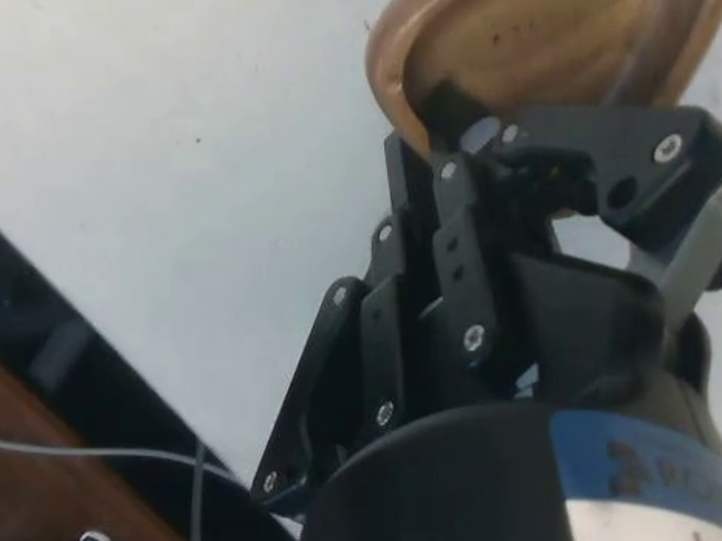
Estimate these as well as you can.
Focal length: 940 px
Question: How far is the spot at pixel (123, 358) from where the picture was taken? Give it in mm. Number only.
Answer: 625

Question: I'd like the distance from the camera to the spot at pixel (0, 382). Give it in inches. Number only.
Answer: 29.7

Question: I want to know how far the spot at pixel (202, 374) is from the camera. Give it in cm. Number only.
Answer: 60.6

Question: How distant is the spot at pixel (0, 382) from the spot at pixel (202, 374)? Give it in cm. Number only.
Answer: 24.1

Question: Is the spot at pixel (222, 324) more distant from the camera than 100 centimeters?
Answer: no

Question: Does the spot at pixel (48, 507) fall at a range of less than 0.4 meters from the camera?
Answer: no

